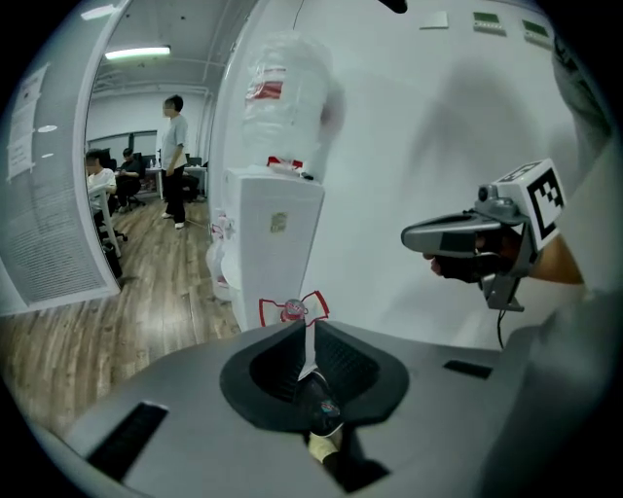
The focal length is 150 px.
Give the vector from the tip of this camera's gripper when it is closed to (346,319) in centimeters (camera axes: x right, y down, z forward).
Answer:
(12.3, 21.0, 39.6)

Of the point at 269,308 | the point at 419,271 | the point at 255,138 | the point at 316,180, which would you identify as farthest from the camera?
the point at 316,180

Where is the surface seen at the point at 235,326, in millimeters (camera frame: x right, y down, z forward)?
(-454, 472, 773)

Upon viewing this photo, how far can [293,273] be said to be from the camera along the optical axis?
23.29 inches

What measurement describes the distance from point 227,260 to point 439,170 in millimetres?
726

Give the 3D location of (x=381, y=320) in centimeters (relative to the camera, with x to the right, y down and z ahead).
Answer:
(21.5, 22.1, 39.9)

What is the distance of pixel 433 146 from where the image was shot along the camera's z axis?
228 millimetres

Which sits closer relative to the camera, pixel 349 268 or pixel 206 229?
pixel 349 268

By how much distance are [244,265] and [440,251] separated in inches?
17.80

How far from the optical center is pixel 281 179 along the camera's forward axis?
366 millimetres

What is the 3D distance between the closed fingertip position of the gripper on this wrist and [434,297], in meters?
0.341

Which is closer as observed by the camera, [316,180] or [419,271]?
[419,271]

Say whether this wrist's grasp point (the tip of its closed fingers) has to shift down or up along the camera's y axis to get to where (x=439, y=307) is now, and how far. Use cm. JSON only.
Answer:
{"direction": "down", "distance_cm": 9.0}

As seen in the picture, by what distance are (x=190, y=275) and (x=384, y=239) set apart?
1.372 metres

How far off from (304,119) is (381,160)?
248 mm

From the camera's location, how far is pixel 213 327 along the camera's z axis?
72.5cm

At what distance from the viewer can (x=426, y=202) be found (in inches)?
10.66

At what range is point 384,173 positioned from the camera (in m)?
0.331

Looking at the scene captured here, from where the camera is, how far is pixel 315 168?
50.0 centimetres

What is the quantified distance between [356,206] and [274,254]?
0.298 metres

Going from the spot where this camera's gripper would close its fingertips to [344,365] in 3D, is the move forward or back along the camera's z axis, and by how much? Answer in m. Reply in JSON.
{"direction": "back", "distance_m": 0.041}

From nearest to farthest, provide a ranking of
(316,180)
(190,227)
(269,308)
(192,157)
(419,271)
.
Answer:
(419,271)
(269,308)
(316,180)
(190,227)
(192,157)

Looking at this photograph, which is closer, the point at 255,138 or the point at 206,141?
the point at 255,138

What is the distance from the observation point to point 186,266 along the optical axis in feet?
3.559

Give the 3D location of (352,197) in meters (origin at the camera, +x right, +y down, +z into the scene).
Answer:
(0.125, -0.150, 0.415)

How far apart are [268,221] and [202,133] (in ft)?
14.402

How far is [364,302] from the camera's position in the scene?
17.26 inches
